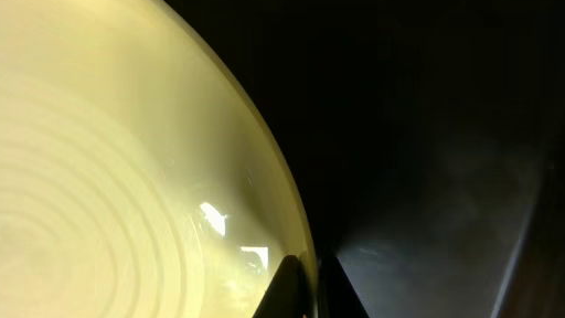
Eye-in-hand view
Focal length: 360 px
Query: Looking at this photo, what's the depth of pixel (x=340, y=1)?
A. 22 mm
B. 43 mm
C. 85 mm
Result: C.
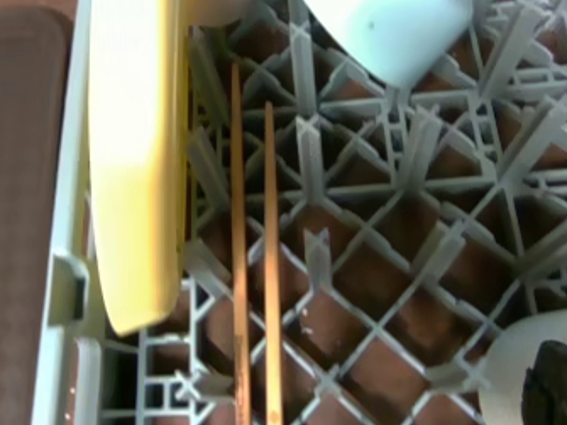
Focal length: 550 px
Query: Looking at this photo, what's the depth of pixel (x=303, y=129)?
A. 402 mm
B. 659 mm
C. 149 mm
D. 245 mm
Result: D.
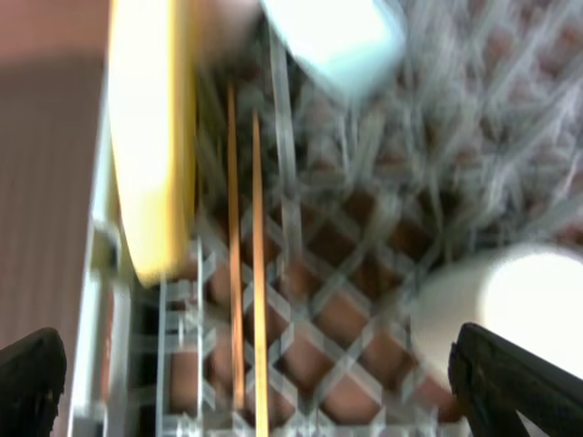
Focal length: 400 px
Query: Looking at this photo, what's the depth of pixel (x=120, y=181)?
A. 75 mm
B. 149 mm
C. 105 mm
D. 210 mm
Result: B.
